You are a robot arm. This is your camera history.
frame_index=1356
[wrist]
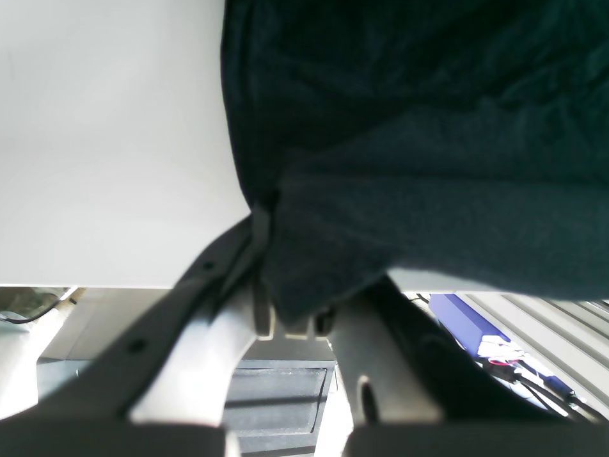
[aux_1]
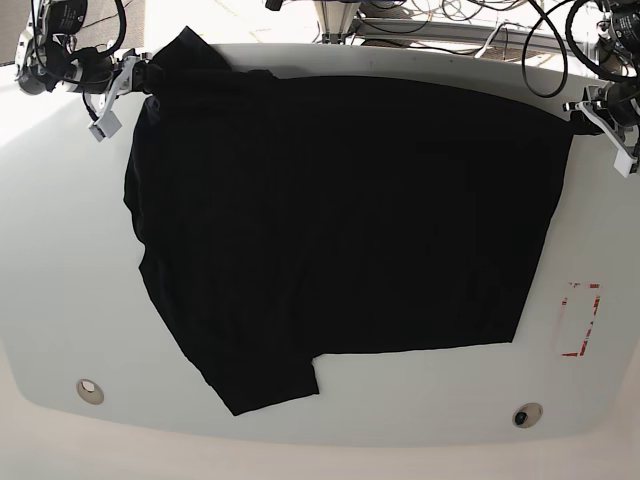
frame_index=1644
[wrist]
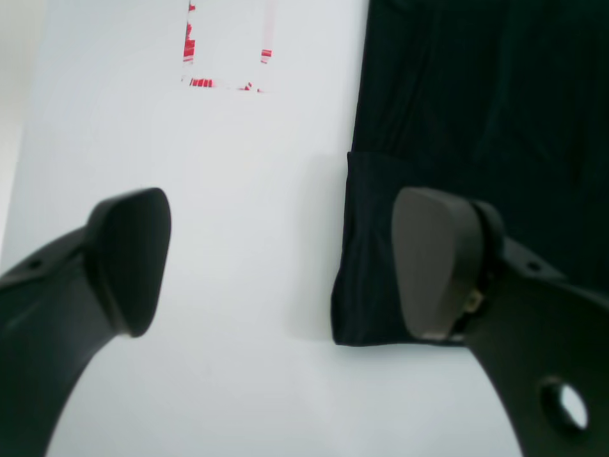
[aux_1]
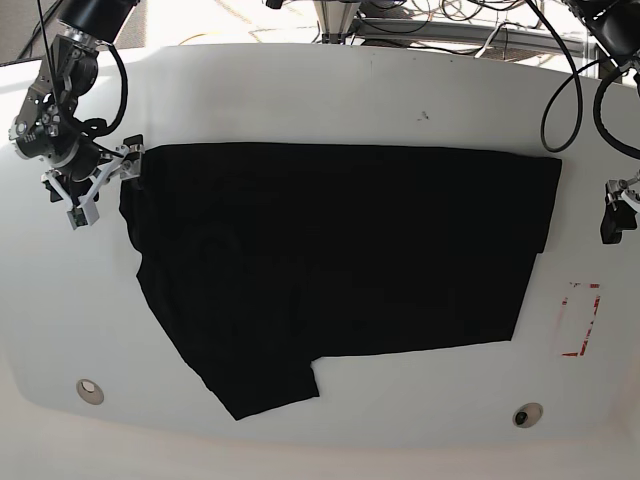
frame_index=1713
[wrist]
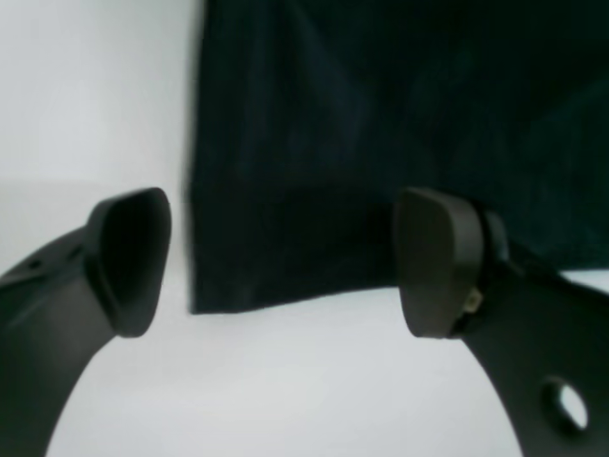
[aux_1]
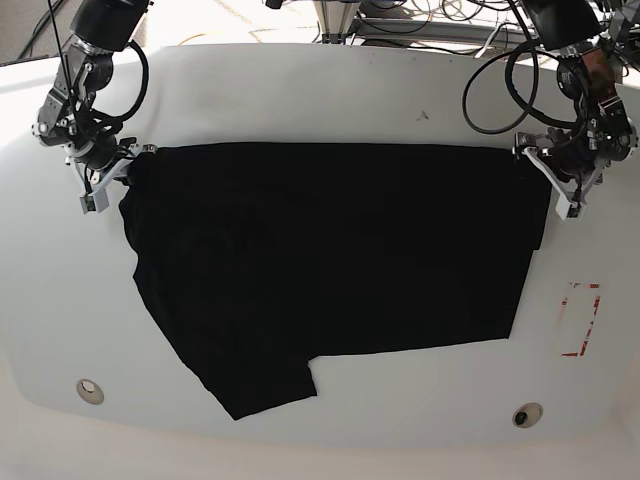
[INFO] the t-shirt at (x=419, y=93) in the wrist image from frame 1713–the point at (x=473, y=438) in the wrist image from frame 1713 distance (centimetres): 14.9
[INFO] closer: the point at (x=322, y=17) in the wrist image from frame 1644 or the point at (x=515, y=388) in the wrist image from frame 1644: point at (x=515, y=388) in the wrist image from frame 1644
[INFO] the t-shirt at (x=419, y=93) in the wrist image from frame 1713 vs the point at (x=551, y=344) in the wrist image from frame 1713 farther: t-shirt at (x=419, y=93) in the wrist image from frame 1713
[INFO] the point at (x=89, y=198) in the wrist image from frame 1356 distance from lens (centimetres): 16.8
